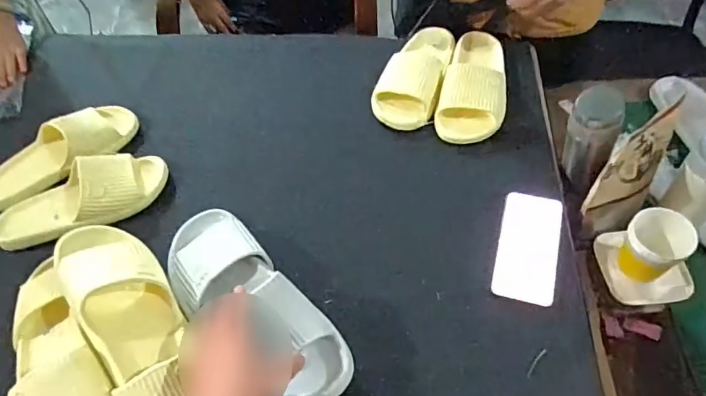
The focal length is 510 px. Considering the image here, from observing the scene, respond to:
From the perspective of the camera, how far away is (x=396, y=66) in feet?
2.78

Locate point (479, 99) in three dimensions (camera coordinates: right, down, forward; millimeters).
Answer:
(201, -157, 808)

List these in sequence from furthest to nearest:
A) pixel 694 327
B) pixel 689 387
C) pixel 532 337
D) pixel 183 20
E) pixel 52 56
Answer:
pixel 183 20 > pixel 52 56 > pixel 694 327 > pixel 689 387 > pixel 532 337

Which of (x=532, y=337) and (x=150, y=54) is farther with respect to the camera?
(x=150, y=54)

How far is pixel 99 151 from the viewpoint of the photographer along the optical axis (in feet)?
2.63

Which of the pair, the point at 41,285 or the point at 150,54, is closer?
the point at 41,285

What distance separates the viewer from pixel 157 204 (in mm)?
756

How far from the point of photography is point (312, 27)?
1.38m

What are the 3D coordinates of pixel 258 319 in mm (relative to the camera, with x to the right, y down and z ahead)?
(-96, 123, 519)

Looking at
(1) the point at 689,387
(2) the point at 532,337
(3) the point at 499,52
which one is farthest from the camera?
(3) the point at 499,52

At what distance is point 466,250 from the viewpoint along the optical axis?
68.2 cm

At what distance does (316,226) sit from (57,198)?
385mm

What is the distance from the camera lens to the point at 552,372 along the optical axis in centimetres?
57.4

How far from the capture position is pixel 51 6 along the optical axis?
7.753 feet

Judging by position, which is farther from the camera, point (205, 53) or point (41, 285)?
point (205, 53)

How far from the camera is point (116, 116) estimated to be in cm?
84.8

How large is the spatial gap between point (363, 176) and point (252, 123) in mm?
223

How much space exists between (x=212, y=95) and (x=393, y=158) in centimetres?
36.6

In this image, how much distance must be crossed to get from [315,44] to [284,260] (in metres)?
0.51

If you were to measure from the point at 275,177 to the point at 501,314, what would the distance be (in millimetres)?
382

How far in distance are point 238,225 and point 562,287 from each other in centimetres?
42.1

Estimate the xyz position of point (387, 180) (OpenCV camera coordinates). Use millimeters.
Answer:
(52, -27, 776)

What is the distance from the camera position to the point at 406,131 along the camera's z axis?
0.81 m
